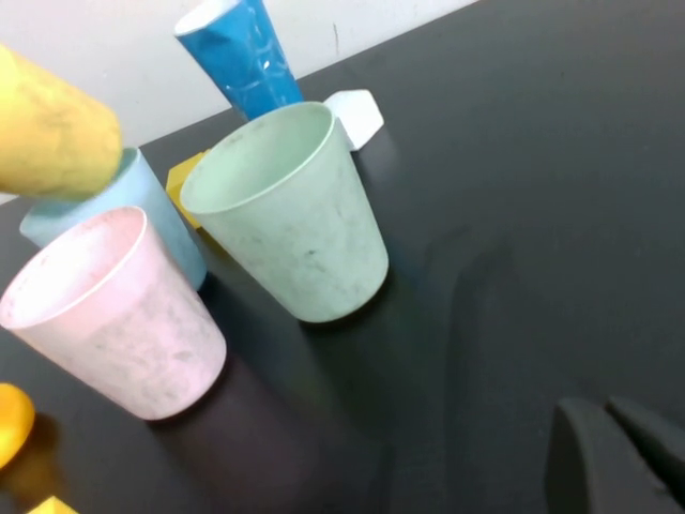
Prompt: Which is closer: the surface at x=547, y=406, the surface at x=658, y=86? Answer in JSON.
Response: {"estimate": "surface at x=547, y=406"}

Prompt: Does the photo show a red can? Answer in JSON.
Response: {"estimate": false}

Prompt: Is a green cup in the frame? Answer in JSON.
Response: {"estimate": true}

